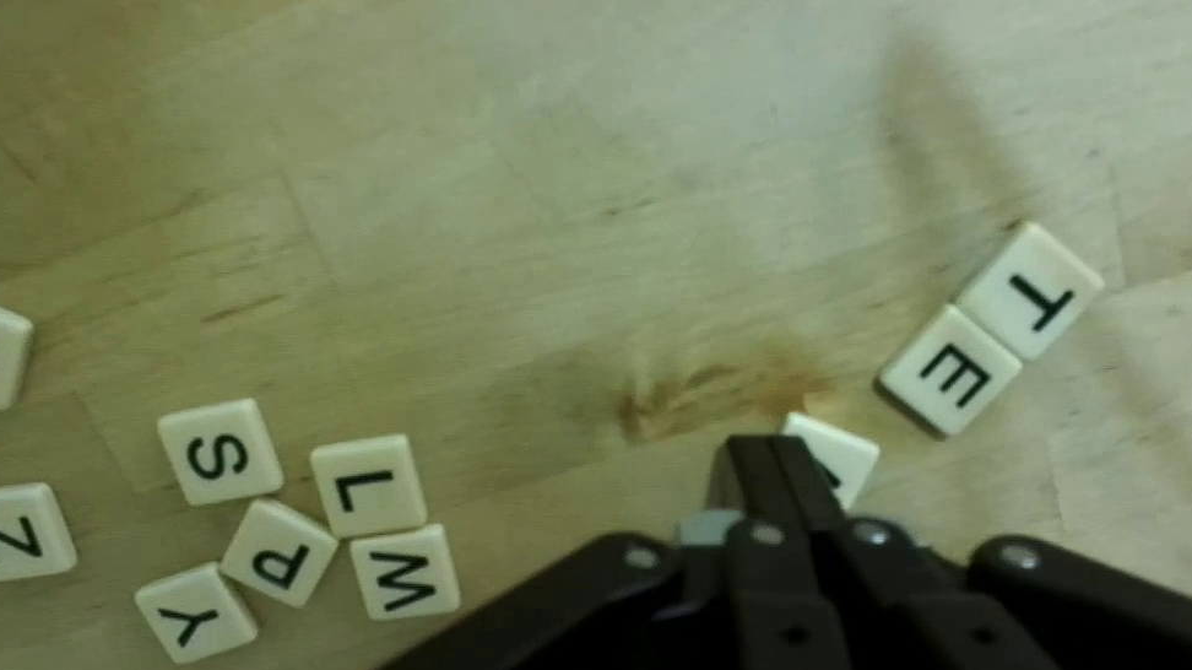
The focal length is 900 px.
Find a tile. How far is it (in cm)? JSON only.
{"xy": [278, 557], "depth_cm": 17.9}
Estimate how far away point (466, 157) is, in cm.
15.5
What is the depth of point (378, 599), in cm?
18.2
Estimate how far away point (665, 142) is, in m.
0.15
